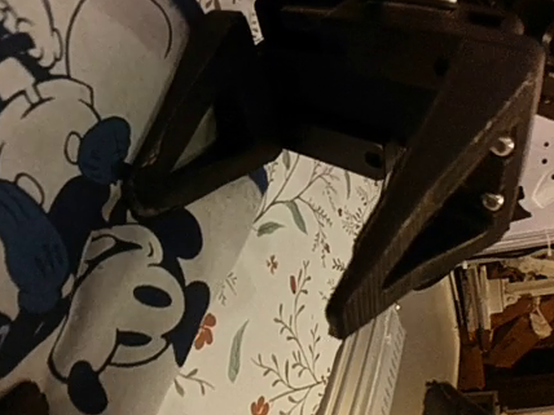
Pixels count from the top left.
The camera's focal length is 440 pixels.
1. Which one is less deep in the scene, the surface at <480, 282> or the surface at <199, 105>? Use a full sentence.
Of the surface at <199, 105> and the surface at <480, 282>, the one nearer the lens is the surface at <199, 105>.
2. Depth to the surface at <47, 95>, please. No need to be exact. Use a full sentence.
The surface at <47, 95> is at a depth of 4 inches.
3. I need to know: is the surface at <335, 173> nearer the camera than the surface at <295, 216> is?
no
